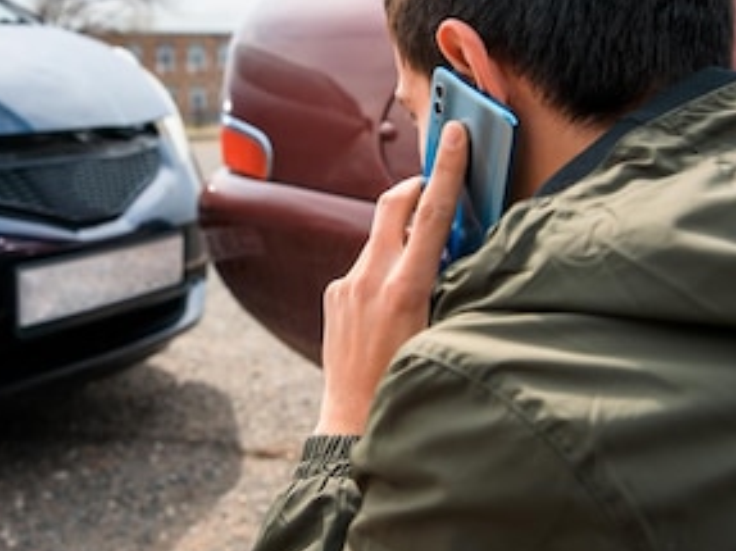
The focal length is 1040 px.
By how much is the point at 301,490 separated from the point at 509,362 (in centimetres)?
35

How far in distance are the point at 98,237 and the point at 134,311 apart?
0.26 m

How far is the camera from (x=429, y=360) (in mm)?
718

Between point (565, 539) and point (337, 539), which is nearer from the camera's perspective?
point (565, 539)

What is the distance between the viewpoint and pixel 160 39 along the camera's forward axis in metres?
59.9

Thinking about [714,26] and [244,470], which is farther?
[244,470]

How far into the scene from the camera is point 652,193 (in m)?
0.75

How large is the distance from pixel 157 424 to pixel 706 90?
7.18 ft

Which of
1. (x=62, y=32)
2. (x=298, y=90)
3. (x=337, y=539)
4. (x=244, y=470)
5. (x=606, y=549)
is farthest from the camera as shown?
(x=62, y=32)

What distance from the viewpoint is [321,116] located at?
1881 millimetres

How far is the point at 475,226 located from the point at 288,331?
1076mm

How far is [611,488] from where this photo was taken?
26.0 inches

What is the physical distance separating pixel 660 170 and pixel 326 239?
110 centimetres

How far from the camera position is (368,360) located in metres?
0.99

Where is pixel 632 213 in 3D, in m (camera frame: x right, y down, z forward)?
(0.18, -0.04, 0.73)

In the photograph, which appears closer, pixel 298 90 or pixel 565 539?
pixel 565 539

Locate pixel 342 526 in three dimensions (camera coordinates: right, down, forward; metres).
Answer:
(-0.02, 0.21, 0.90)

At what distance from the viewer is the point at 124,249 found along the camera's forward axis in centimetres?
242

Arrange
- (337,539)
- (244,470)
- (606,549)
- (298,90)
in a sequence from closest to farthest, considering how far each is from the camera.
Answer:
(606,549)
(337,539)
(298,90)
(244,470)

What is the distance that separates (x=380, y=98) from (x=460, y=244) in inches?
28.9

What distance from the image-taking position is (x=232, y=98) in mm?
2201

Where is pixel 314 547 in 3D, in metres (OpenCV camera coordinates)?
(-0.05, 0.24, 0.93)

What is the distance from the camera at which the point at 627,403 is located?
67 centimetres
